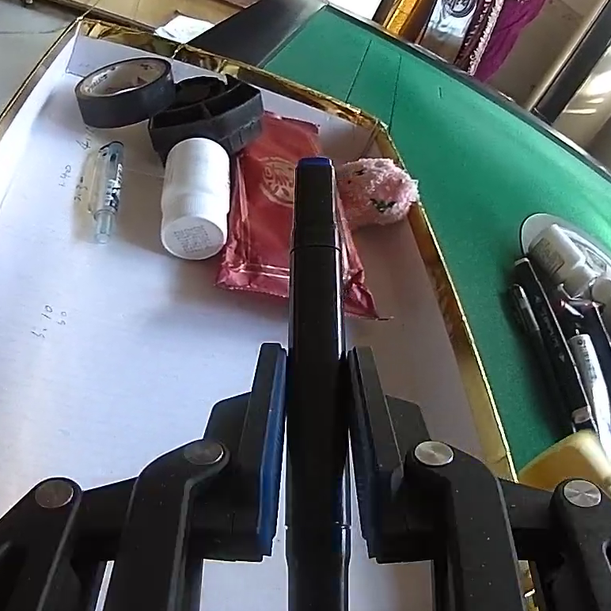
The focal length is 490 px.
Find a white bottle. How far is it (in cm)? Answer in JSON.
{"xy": [195, 197], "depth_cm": 21.6}
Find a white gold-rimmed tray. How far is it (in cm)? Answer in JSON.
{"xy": [43, 332], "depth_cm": 16.9}
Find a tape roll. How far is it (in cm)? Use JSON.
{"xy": [123, 90], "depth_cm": 25.0}
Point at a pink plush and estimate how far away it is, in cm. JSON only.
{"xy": [377, 203], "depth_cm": 28.7}
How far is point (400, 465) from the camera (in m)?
0.08
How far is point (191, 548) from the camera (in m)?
0.06
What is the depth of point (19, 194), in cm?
20.1
